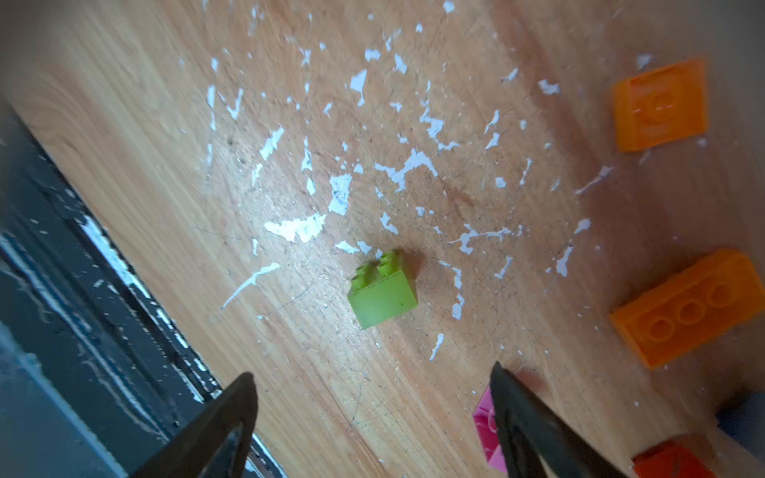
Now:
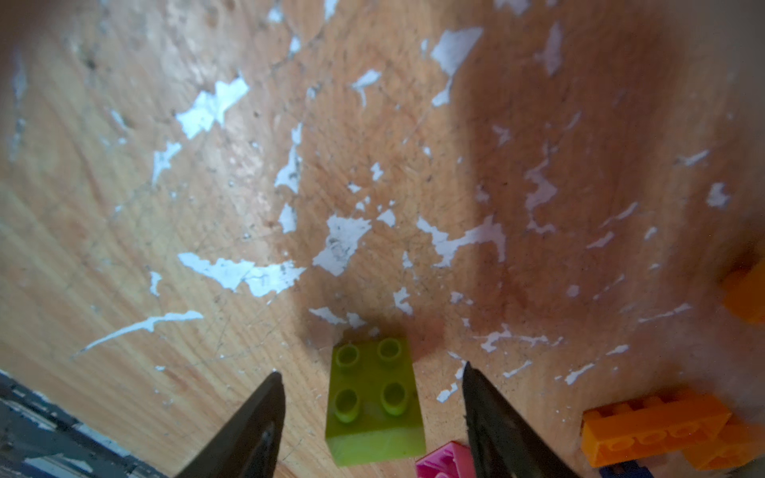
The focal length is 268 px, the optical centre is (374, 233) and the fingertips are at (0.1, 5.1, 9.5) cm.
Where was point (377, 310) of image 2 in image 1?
[375, 235]
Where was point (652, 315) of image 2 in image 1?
[583, 185]
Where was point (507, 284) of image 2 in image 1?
[449, 190]
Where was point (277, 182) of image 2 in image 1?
[302, 167]
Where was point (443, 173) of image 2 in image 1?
[376, 135]
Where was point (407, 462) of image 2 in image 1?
[463, 413]
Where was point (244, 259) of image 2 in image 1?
[294, 218]
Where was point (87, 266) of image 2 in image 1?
[226, 244]
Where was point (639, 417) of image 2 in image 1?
[655, 293]
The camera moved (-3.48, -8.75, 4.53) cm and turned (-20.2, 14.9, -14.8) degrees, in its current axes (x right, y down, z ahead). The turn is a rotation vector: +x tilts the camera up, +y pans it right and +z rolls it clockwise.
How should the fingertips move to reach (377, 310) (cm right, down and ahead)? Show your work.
Match in image 1: (375, 235)
Lens distortion: small
Without the rotation = (375, 235) rotated by (20.2, -14.9, 14.8) degrees = (314, 126)
Shift in y = 126 - 310 = -184 px
Pixels from centre = 126 - 233 = -107 px
Depth = (focal length · move down - pixels from centre · move ahead) / shift = (268 · (-8.75) - (-107) · 4.53) / (-184) = (-2345 - (-484.71)) / (-184) = -1860.29 / (-184) = 10.1 cm
Right of the camera ≈ 0.1 cm
Down from the camera ≈ 2.7 cm
Offset = (right, down, depth) - fingertips = (0.1, 2.7, 10.1) - (0.1, 5.1, 9.5) = (0.0, -2.4, 0.6) cm
Between the fingers? no
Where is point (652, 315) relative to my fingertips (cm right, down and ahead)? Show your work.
Match in image 1: (583, 185)
Lens distortion: small
Without the rotation = (583, 185) rotated by (20.2, -14.9, 14.8) degrees = (517, 140)
Shift in y = 140 - 315 = -175 px
Pixels from centre = 140 - 233 = -93 px
Depth = (focal length · move down - pixels from centre · move ahead) / shift = (268 · (-8.75) - (-93) · 4.53) / (-175) = (-2345 - (-421.29)) / (-175) = -1923.71 / (-175) = 11.0 cm
Right of the camera ≈ 11.4 cm
Down from the camera ≈ 3.2 cm
Offset = (right, down, depth) - fingertips = (11.4, 3.2, 11.0) - (0.1, 5.1, 9.5) = (11.3, -1.9, 1.5) cm
Between the fingers? no
